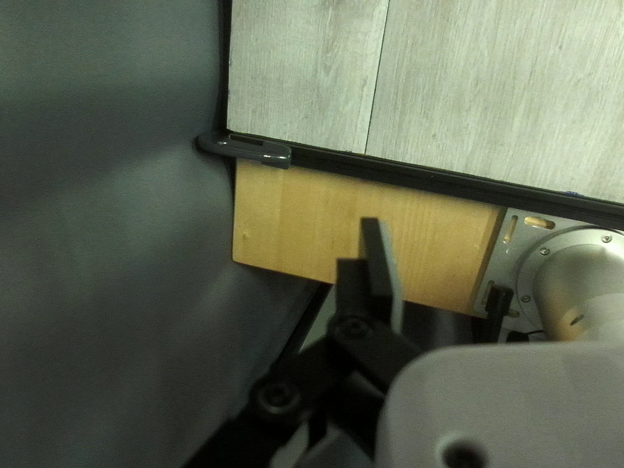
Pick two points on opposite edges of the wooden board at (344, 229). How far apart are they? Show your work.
True size ~ 28.9 cm
Edge pixels: (235, 205), (486, 261)
Size in pixels = sqrt((486 - 235)**2 + (261 - 205)**2) = 257 px
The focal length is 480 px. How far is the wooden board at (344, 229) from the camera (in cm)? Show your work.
Depth = focal length * true size / size in pixels = 480 * 28.9 / 257 = 54.0 cm
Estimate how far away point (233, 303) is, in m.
0.610
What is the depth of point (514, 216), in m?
0.486
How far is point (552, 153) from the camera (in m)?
0.458
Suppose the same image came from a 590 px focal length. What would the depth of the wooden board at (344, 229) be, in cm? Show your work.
Depth = focal length * true size / size in pixels = 590 * 28.9 / 257 = 66.3 cm
